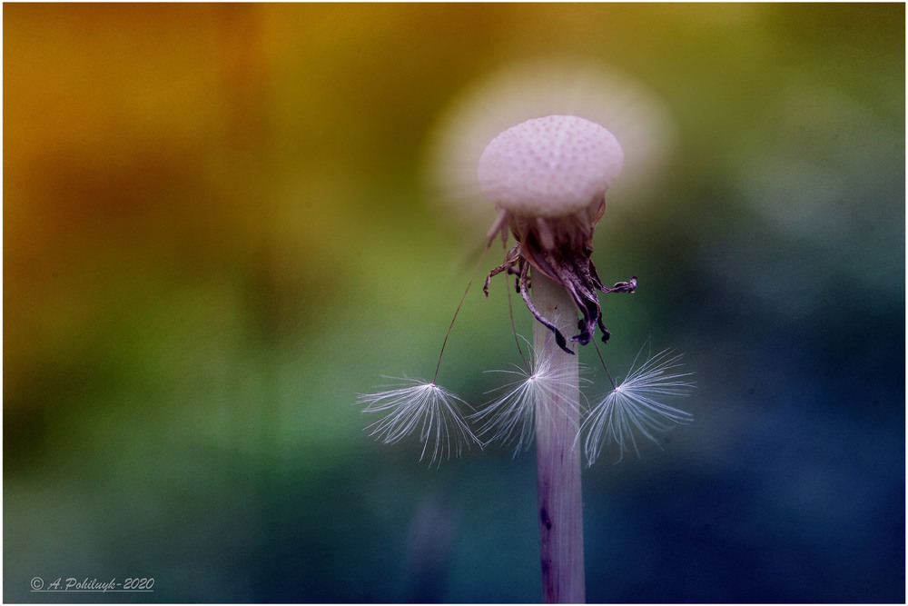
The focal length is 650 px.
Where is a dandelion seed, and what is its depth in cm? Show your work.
Location: (420, 418)
Endpoints: (357, 397), (478, 440)
Apparent size = sqrt((478 - 357)**2 + (440 - 397)**2) = 128 px
Physical size ~ 1.0 cm
Distance from the camera = focal length * physical size / apparent size = 650 * 1.0 / 128 = 5.1 cm
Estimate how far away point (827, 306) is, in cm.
5.1
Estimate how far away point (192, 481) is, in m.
0.06
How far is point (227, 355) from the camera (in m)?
0.05
